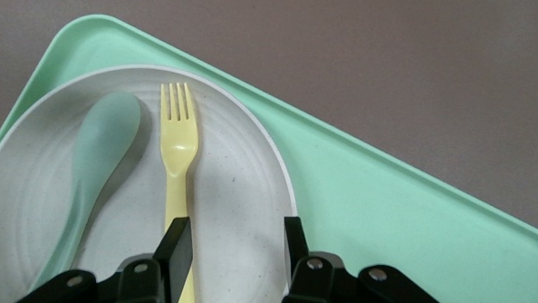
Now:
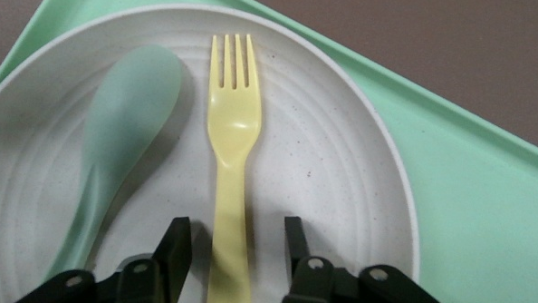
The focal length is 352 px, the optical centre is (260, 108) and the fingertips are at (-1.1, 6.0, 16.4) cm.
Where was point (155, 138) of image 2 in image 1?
[124, 157]
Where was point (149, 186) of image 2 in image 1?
[121, 191]
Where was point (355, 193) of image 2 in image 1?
[265, 192]
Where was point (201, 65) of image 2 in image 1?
[155, 103]
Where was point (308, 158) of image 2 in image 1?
[233, 168]
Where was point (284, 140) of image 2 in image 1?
[216, 155]
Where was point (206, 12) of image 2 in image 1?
[156, 69]
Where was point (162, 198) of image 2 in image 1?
[130, 200]
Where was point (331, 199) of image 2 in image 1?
[249, 196]
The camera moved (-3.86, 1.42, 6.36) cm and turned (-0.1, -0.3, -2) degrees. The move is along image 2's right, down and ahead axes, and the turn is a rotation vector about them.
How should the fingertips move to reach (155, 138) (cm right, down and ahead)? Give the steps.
Match in image 1: (124, 157)
Lens distortion: small
With the camera's turn undone = (124, 157) rotated by (0.1, 0.3, 2) degrees = (125, 152)
Disparity in x = 125 - 155 = -30 px
Pixels from centre = 125 - 260 = -135 px
Depth = (focal length * move right - pixels from centre * move ahead) / disparity = (352 * (-3.86) - (-135) * 6.36) / (-30) = (-1358.72 - (-858.6)) / (-30) = -500.12 / (-30) = 16.7 cm
Right of the camera = (x - centre x) * depth / focal length = (155 - 260) * 16.7 / 352 = -5.0 cm
Down from the camera = (y - centre y) * depth / focal length = (138 - 108) * 16.7 / 352 = 1.4 cm
Offset = (right, down, depth) - fingertips = (-5.0, 1.4, 16.7) - (-1.1, 6.0, 16.4) = (-3.9, -4.6, 0.3) cm
Between the fingers? no
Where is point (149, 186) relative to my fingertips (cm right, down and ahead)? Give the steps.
Match in image 1: (121, 191)
Lens distortion: small
With the camera's turn undone = (121, 191) rotated by (0.1, 0.3, 2) degrees = (120, 185)
Disparity in x = 120 - 149 = -29 px
Pixels from centre = 120 - 260 = -140 px
Depth = (focal length * move right - pixels from centre * move ahead) / disparity = (352 * (-3.86) - (-140) * 6.36) / (-29) = (-1358.72 - (-890.4)) / (-29) = -468.32 / (-29) = 16.1 cm
Right of the camera = (x - centre x) * depth / focal length = (149 - 260) * 16.1 / 352 = -5.1 cm
Down from the camera = (y - centre y) * depth / focal length = (186 - 108) * 16.1 / 352 = 3.6 cm
Offset = (right, down, depth) - fingertips = (-5.1, 3.6, 16.1) - (-1.1, 6.0, 16.4) = (-4.0, -2.4, -0.3) cm
Between the fingers? no
